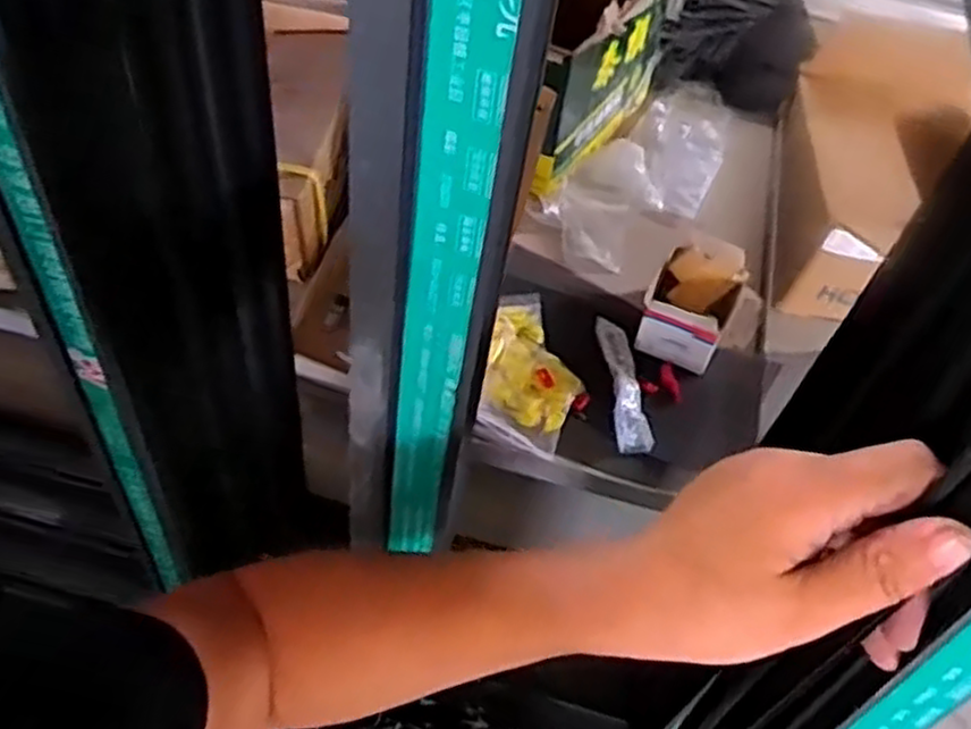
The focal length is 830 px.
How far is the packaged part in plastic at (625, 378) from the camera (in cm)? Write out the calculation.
Edges: (610, 321), (636, 454)
Physical size: about 15.9 cm
Size in pixels = sqrt((636 - 610)^2 + (454 - 321)^2) = 136 px
Depth = focal length * physical size / size in pixels = 830 * 15.9 / 136 = 97.0 cm
